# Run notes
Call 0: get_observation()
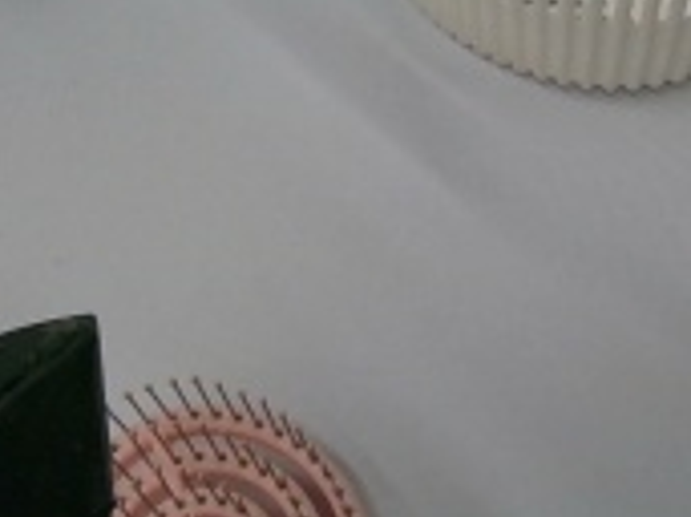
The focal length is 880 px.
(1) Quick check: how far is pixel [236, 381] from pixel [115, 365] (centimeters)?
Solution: The distance from pixel [236, 381] to pixel [115, 365] is 3.4 cm.
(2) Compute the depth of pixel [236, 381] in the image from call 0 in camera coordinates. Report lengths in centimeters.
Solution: Relative to the camera, pixel [236, 381] in the image from call 0 sits at a depth of 23.3 cm.
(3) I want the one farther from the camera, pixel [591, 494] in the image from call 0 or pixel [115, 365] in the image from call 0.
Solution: Measured from the camera, the farther of pixel [591, 494] in the image from call 0 and pixel [115, 365] in the image from call 0 is pixel [115, 365] in the image from call 0.
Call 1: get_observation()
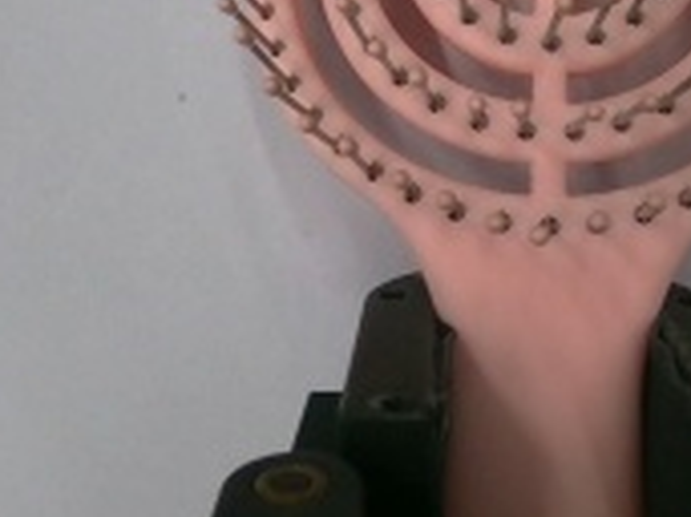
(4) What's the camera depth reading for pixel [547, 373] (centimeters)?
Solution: The range from the camera to pixel [547, 373] is 7.8 cm.
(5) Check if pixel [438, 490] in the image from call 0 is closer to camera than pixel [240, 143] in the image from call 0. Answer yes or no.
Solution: yes
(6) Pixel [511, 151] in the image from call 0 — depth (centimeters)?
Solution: Looking through the camera, pixel [511, 151] in the image from call 0 is about 26.5 cm away.
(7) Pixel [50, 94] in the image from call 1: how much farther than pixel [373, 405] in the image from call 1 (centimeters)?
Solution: Along the optical axis, pixel [50, 94] in the image from call 1 lies beyond pixel [373, 405] in the image from call 1 by 4.8 cm.
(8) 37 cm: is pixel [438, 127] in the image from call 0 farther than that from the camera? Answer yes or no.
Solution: no
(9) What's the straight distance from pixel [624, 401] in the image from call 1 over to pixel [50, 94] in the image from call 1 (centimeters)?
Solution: Measured point to point, pixel [624, 401] in the image from call 1 and pixel [50, 94] in the image from call 1 are 8.2 cm apart.
